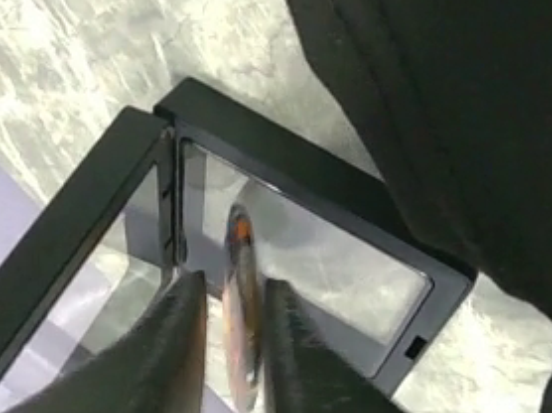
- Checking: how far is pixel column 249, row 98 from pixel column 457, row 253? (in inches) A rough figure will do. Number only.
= 2
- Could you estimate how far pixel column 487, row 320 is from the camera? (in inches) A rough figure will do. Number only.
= 6
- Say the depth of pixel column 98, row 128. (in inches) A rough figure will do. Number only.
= 8
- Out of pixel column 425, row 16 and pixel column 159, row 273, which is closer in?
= pixel column 425, row 16
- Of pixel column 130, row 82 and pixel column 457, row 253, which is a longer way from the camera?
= pixel column 130, row 82
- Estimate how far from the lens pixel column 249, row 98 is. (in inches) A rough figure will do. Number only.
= 6
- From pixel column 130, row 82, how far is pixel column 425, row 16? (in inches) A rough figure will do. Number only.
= 3
